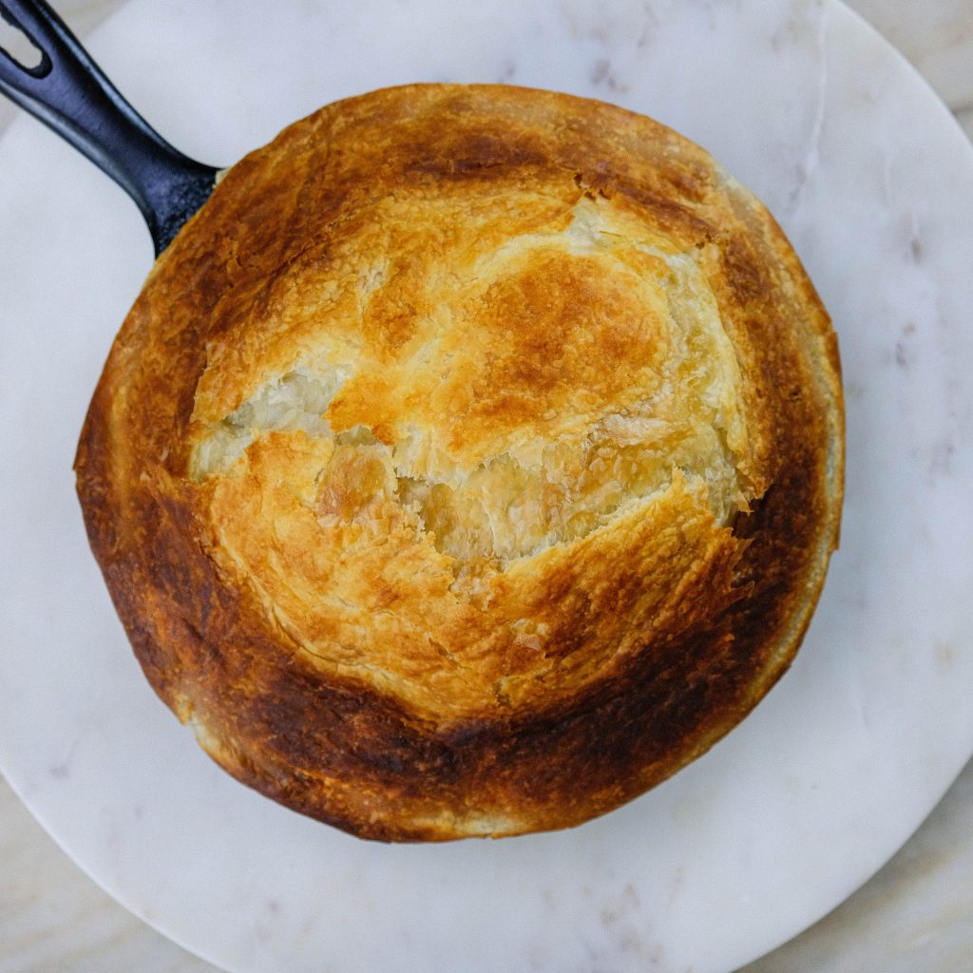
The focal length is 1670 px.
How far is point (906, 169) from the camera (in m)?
0.53
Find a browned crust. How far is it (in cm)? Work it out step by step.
Pixel: (351, 716)
Edge pixels: (262, 792), (677, 138)
Span in the image = sqrt((677 - 262)^2 + (792 - 138)^2) = 775 px
True span: about 22.0 cm
Depth = focal length * true span / span in the image = 1670 * 22.0 / 775 = 47.4 cm
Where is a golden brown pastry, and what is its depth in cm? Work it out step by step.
Pixel: (468, 464)
Edge pixels: (200, 733), (742, 190)
Span in the image = sqrt((742 - 200)^2 + (733 - 190)^2) = 767 px
True span: about 21.2 cm
Depth = focal length * true span / span in the image = 1670 * 21.2 / 767 = 46.2 cm
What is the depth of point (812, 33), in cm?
53.3
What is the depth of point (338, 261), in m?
0.45
